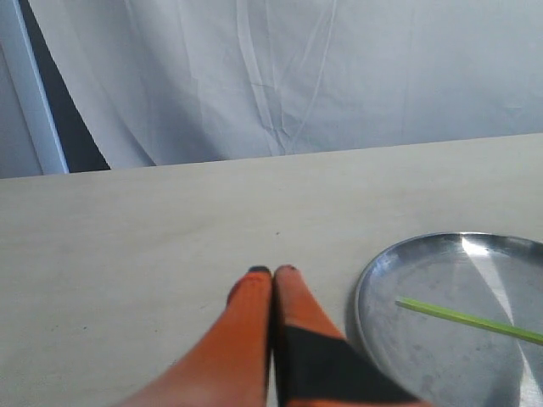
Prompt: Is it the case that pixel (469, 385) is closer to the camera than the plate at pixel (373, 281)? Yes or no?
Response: Yes

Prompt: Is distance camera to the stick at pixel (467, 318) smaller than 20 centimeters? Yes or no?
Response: No

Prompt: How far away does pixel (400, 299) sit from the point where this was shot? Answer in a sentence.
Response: The distance between the lens and pixel (400, 299) is 37.1 centimeters.

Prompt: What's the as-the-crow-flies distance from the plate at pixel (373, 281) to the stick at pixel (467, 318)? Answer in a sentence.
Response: The real-world distance between the plate at pixel (373, 281) and the stick at pixel (467, 318) is approximately 8.0 centimeters.

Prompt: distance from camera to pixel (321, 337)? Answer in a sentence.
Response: Looking through the camera, pixel (321, 337) is about 8.0 centimeters away.

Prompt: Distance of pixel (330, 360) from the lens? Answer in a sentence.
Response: The distance from the camera to pixel (330, 360) is 7.2 centimeters.

